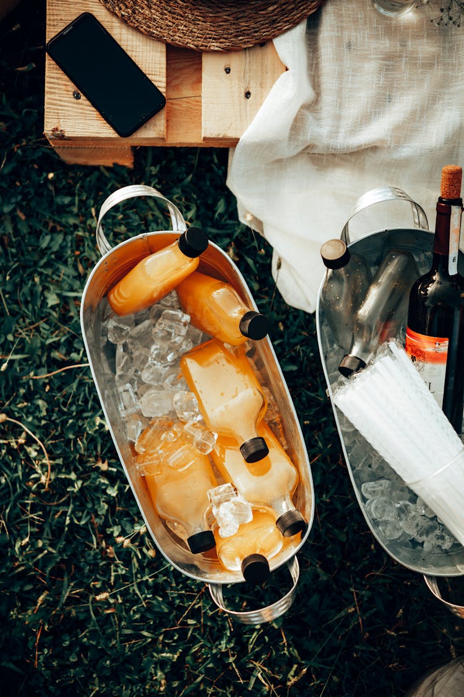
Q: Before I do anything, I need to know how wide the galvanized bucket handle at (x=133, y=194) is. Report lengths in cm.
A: 8.8
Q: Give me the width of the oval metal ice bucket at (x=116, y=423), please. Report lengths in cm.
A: 21.4
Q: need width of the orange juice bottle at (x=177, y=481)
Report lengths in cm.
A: 8.0
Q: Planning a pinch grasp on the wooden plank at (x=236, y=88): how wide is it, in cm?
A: 8.5
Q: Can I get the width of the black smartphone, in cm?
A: 7.1
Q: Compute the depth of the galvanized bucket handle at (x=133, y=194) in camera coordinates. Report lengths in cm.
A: 105.3
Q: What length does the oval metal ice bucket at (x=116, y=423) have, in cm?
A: 53.7
